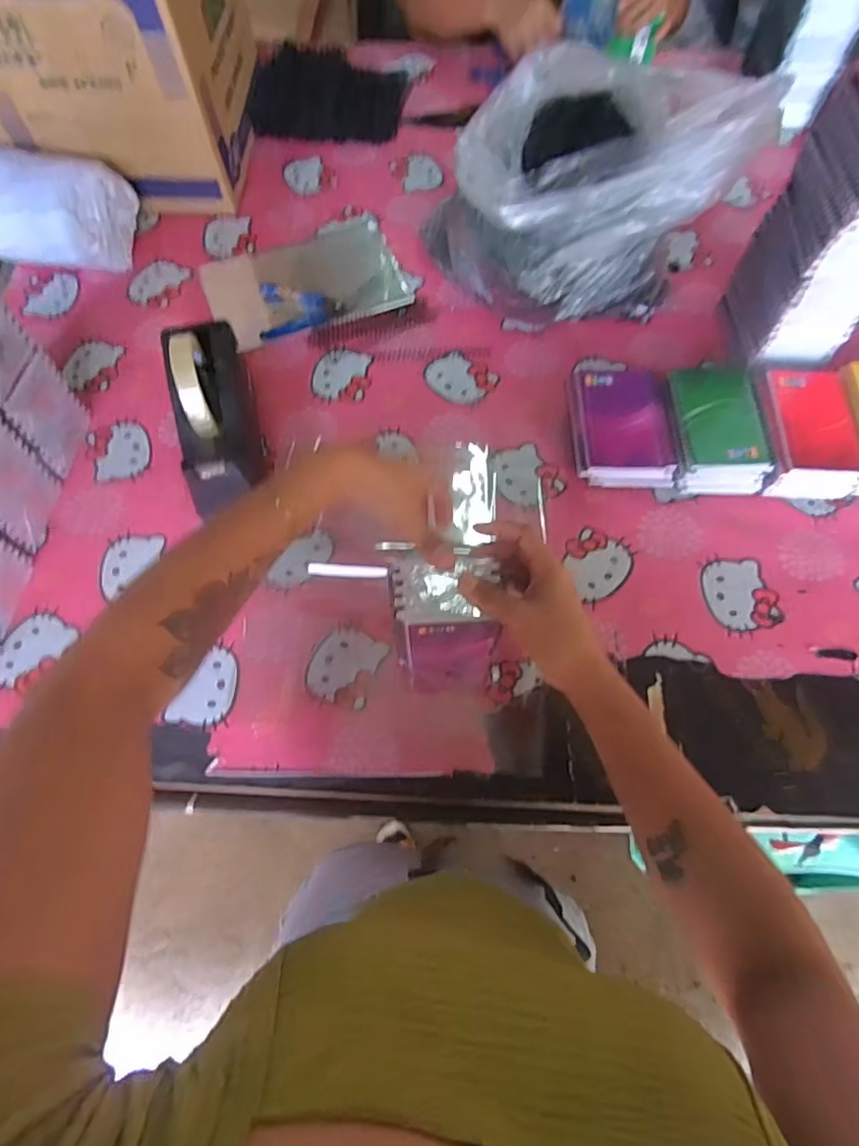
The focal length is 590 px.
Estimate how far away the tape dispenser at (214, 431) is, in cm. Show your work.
Endpoints: (199, 324), (230, 504)
Actual span ≈ 19.6 cm
Apparent span = √((230 − 199)² + (504 − 324)²) = 183 px
Distance = focal length × actual span / apparent span = 590 × 19.6 / 183 = 63.2 cm
